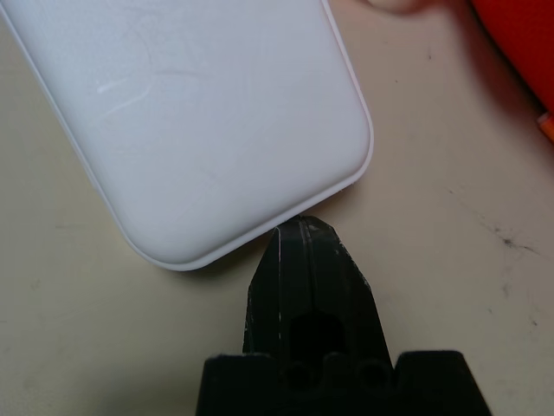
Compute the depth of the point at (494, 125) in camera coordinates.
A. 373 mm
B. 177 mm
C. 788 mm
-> B. 177 mm
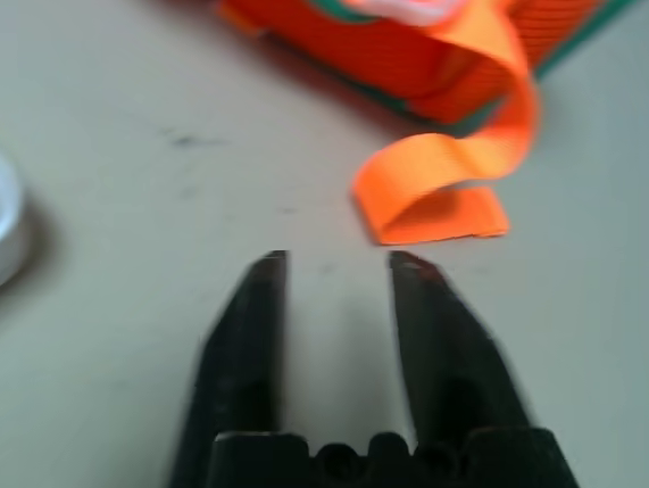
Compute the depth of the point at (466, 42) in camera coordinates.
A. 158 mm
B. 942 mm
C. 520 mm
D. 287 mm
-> A. 158 mm
